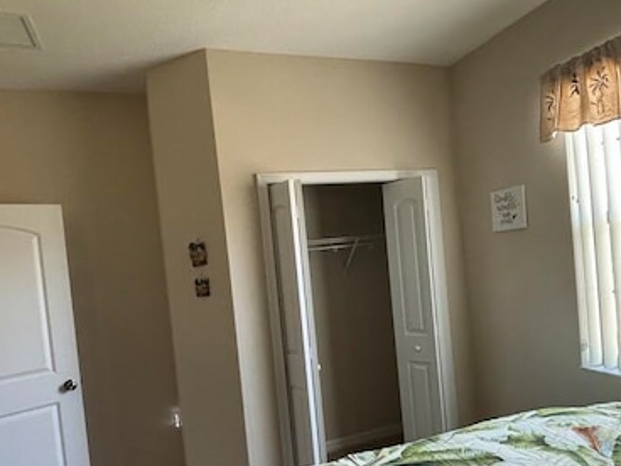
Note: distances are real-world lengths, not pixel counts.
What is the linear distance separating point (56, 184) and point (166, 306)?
1.02m

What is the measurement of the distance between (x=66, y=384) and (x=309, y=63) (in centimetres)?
238

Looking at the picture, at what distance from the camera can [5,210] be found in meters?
2.90

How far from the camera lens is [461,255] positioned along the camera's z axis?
11.2ft

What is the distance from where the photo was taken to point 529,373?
2920 millimetres

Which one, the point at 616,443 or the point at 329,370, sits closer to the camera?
the point at 616,443

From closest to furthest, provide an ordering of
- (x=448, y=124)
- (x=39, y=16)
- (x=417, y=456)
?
(x=417, y=456)
(x=39, y=16)
(x=448, y=124)

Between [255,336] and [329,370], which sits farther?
[329,370]

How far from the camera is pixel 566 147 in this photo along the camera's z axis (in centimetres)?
266

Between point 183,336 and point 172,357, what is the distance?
49 centimetres

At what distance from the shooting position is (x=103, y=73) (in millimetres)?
3063

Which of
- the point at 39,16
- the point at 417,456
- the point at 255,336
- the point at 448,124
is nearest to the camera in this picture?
the point at 417,456

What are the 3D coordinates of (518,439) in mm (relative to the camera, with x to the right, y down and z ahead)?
(734, 732, 1769)

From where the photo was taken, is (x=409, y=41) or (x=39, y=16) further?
(x=409, y=41)

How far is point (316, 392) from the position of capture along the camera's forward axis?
2.70 m

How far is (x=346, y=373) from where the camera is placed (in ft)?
12.8

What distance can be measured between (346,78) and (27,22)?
1719 millimetres

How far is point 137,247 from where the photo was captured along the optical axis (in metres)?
3.39

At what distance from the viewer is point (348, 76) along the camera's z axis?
10.6ft

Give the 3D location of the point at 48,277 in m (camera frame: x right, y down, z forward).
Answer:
(-1.54, 0.27, 2.98)

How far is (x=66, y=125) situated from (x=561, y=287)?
3066 millimetres

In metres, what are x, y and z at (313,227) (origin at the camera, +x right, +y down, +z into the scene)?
(0.02, -0.03, 3.84)

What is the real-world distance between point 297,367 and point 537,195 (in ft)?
5.25
